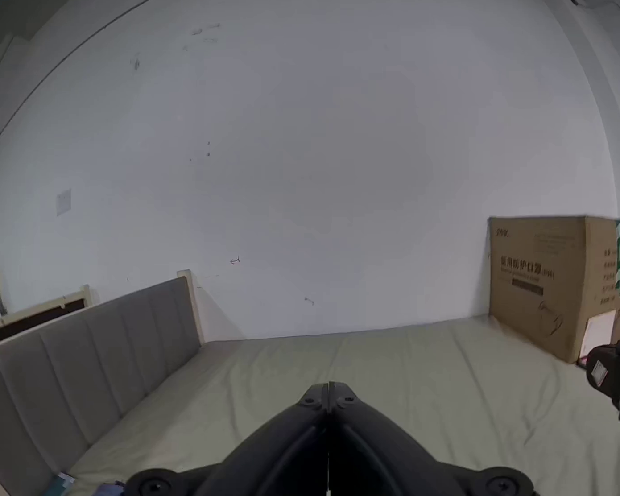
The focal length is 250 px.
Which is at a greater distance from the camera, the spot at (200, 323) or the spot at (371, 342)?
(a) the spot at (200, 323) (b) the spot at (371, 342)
a
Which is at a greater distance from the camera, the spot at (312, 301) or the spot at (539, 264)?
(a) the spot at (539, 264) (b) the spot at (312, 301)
b
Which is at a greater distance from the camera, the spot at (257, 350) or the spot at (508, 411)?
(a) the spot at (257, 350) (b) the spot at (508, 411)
a
